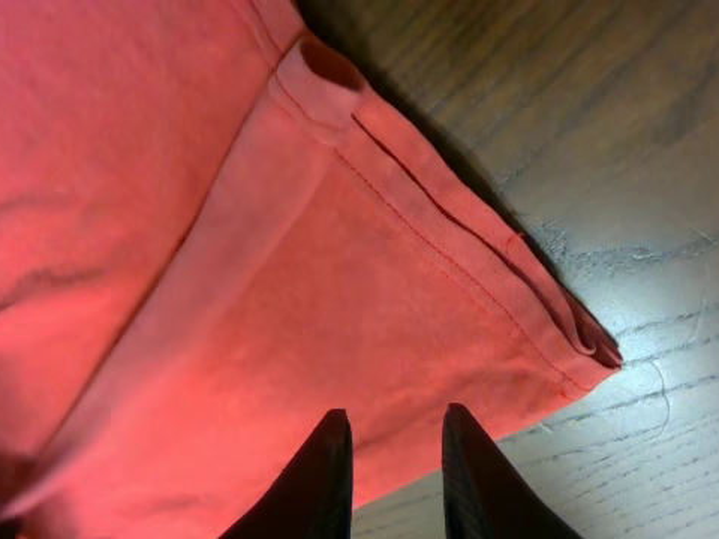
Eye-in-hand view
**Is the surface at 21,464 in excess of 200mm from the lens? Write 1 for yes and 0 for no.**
1

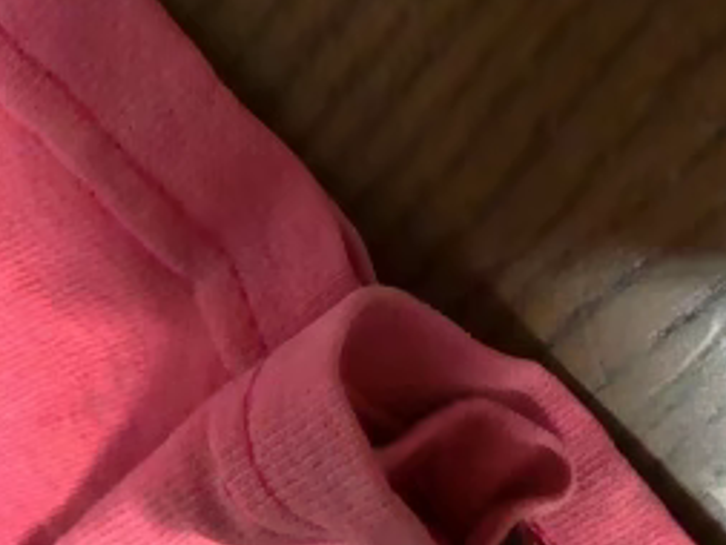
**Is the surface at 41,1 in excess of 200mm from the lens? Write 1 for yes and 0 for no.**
0

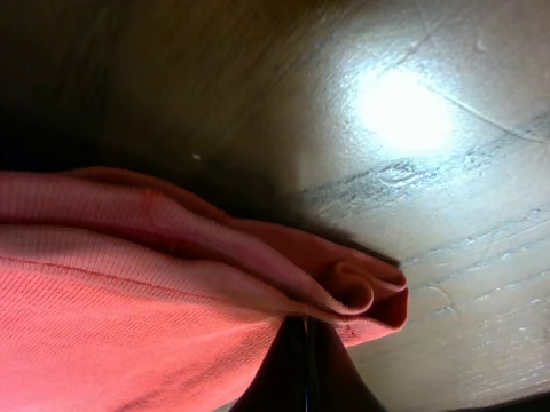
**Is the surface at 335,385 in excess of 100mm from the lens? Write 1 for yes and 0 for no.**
0

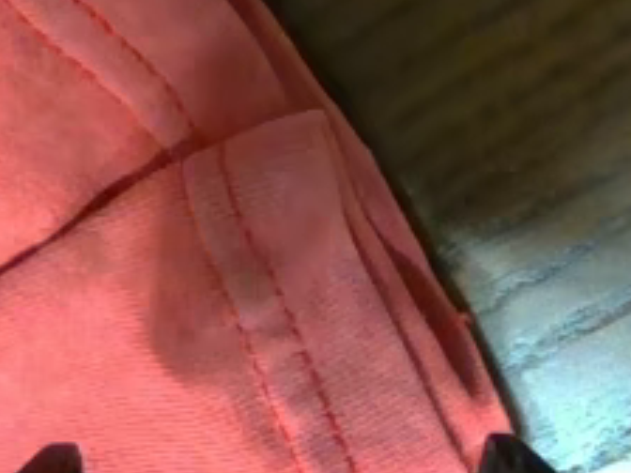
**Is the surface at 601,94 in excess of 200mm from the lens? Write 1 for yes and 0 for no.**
0

